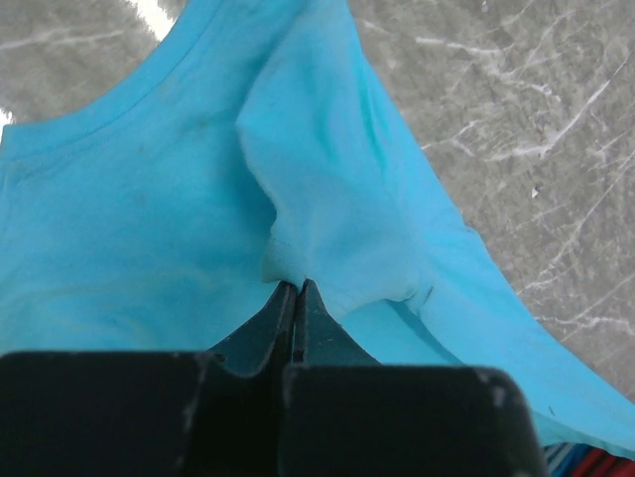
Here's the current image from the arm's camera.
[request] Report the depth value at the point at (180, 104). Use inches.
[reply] 9.2 inches or so.
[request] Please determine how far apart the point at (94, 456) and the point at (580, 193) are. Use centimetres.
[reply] Straight line: 48.1 centimetres.
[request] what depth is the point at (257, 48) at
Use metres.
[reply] Estimated at 0.240 metres.
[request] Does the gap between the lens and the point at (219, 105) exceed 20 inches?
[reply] no
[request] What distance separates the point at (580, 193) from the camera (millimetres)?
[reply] Around 403 millimetres.
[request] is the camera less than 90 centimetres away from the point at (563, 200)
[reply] yes
